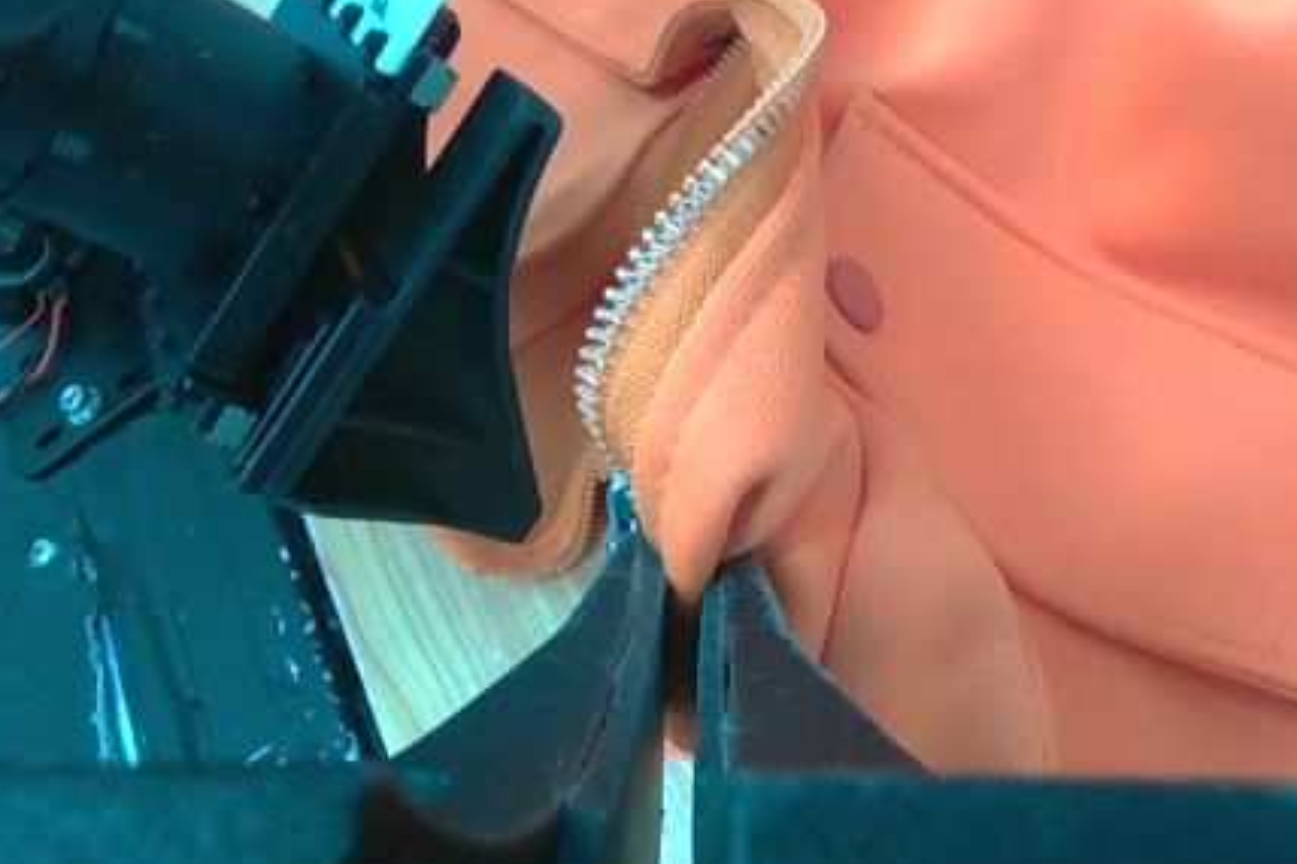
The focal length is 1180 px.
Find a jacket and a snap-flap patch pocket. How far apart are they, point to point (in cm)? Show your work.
Jacket: pixel (1146, 247), depth ≈ 23.8 cm
Snap-flap patch pocket: pixel (1280, 519), depth ≈ 22.5 cm
Gap across the image ≈ 5.8 cm
Depth gap = 23.8 - 22.5 = 1.3 cm
Distance = √(gap across the image² + depth gap²) = √(5.8² + 1.3²) = 5.9 cm
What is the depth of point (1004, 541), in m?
0.237
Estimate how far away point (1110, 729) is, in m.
0.224
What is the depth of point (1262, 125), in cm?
20.8
